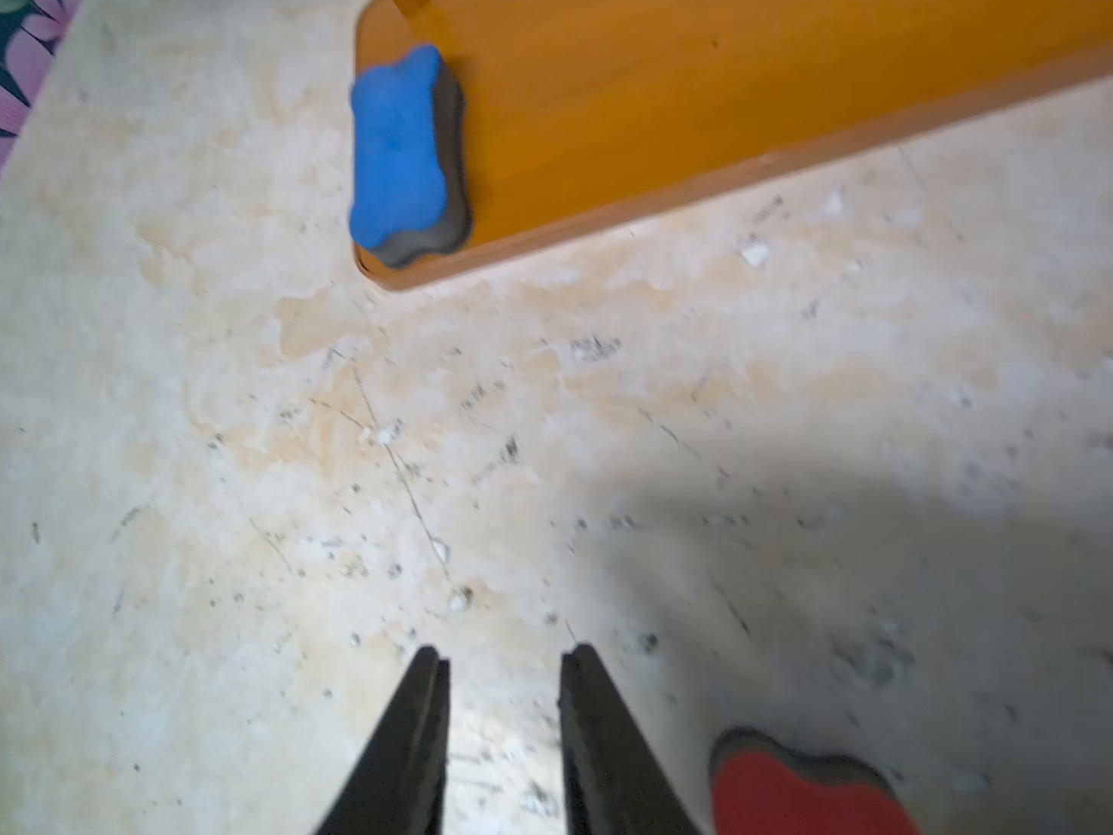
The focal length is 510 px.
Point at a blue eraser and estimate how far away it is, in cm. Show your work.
Pixel: (412, 212)
Edge pixels: (400, 60), (412, 260)
Span in the image = sqrt((412 - 400)^2 + (260 - 60)^2) = 200 px
True span: about 6.7 cm
Distance = focal length * true span / span in the image = 510 * 6.7 / 200 = 17.1 cm
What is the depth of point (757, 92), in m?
0.15
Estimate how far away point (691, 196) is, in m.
0.15
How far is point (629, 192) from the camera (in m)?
0.16
